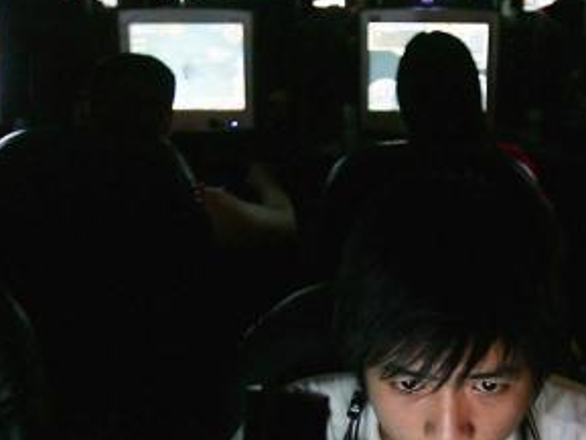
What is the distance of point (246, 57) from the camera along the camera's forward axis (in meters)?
4.10

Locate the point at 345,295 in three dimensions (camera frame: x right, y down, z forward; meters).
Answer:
(0.05, 0.08, 1.15)

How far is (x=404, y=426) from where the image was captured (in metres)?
1.15

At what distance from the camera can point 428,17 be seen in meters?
4.11

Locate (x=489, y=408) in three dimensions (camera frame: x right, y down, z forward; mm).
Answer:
(200, 193, 1132)

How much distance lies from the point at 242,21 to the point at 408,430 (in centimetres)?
311

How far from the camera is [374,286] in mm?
1104

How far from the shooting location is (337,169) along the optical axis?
2.53 m

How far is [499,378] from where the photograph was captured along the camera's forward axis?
3.67ft

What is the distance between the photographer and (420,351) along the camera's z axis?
1081 millimetres

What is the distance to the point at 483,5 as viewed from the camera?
4.72 meters

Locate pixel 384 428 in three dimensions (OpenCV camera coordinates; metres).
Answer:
(0.10, 0.23, 1.22)

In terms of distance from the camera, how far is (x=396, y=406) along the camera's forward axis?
1143 mm
